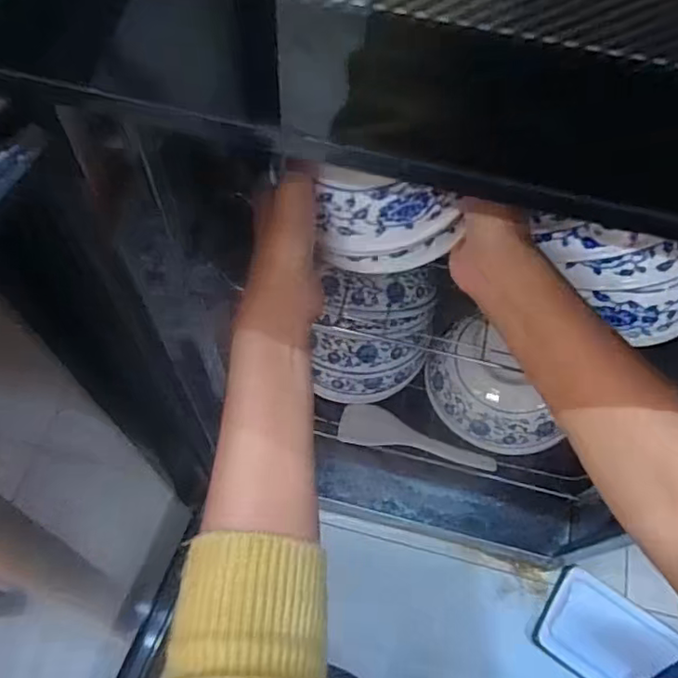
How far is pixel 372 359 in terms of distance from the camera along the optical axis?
641 millimetres

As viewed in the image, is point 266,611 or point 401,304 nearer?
point 266,611

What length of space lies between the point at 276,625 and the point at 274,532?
45mm

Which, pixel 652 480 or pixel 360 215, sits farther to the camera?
pixel 360 215

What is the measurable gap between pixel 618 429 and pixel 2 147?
301 mm

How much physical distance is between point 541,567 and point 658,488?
0.501 m

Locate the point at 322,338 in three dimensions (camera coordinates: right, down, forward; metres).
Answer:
(-0.018, -0.001, 0.634)

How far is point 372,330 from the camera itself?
63.1cm

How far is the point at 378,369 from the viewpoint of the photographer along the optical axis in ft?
2.125

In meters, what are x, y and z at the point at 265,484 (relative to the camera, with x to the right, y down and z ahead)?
(-0.040, 0.078, 0.313)

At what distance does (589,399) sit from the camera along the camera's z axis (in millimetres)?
315

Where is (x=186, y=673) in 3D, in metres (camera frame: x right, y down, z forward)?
(-0.071, 0.156, 0.271)

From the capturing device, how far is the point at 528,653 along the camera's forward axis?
0.710 metres

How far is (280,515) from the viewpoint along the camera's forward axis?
31.5cm

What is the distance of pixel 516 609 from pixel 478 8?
26.76 inches

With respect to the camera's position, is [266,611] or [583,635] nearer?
[266,611]

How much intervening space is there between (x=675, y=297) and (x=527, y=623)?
0.478 meters

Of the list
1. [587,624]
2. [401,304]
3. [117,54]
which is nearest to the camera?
[117,54]

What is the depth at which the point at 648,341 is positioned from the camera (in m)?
0.450

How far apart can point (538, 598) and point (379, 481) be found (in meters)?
0.244

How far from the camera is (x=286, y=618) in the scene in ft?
0.958

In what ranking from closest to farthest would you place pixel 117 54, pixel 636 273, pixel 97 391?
pixel 117 54
pixel 97 391
pixel 636 273

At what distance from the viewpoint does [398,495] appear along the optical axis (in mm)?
719
